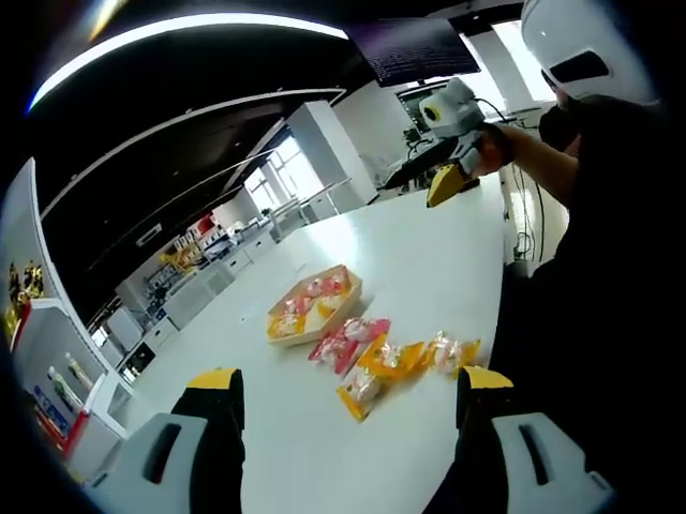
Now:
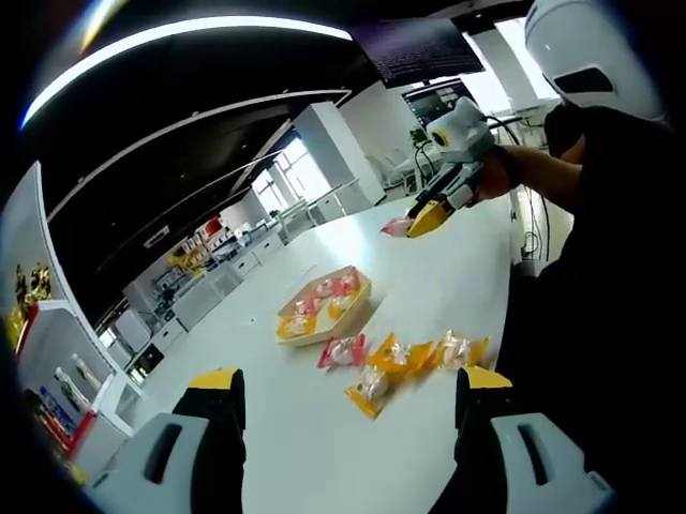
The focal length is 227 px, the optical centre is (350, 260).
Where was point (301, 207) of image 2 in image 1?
[294, 205]
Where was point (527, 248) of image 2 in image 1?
[520, 249]
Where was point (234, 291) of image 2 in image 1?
[225, 290]
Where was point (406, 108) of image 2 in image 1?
[400, 108]
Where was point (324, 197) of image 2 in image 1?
[316, 196]
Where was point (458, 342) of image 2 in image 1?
[449, 343]
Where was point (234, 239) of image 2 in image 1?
[226, 237]
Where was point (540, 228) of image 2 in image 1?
[534, 229]
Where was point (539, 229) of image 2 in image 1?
[532, 230]
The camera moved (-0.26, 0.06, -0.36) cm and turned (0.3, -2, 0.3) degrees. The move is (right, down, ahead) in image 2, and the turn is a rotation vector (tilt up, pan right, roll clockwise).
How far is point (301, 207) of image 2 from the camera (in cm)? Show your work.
In image 1: (294, 205)
Lens distortion: small
With the camera's turn undone = (294, 205) rotated by (-0.3, 2, -0.3) degrees = (302, 207)
Shift in x = 302 - 301 = 1 px, too small to triangulate
Estimated depth: about 298.9 cm
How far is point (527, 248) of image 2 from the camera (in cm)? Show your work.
In image 1: (520, 249)
Lens distortion: too large to triangulate
Estimated depth: about 124.7 cm
